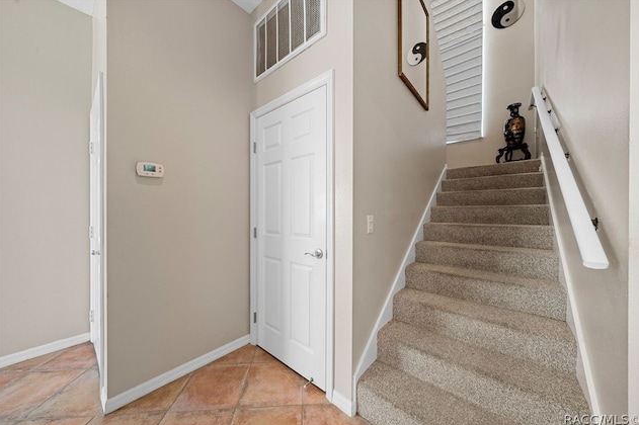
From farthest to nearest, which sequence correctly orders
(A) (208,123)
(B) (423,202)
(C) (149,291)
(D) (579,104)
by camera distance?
(B) (423,202)
(A) (208,123)
(C) (149,291)
(D) (579,104)

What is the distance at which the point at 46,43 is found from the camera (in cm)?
221

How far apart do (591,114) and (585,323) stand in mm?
998

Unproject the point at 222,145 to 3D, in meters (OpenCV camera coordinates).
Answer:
(-0.86, -0.60, 2.13)

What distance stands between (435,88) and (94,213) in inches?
154

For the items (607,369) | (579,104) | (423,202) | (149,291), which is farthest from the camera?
(423,202)

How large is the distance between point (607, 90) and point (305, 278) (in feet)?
5.98

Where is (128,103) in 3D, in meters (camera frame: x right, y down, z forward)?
(-1.28, -0.73, 1.62)

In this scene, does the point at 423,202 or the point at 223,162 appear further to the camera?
the point at 423,202

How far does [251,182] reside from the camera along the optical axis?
90.8 inches

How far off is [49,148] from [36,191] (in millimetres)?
406

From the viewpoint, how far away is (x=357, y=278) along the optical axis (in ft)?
5.09

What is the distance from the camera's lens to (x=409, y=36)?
7.07 feet

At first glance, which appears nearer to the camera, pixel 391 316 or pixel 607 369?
pixel 607 369

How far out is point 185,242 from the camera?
1.90 meters

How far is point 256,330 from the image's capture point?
229 cm

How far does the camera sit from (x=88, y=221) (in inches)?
94.4

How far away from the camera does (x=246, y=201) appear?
7.56 ft

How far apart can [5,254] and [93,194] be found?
2.52 feet

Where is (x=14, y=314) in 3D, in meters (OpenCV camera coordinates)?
(-2.57, 0.86, 2.03)

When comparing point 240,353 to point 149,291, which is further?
point 240,353

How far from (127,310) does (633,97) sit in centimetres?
263

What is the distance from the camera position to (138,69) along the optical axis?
1664 mm
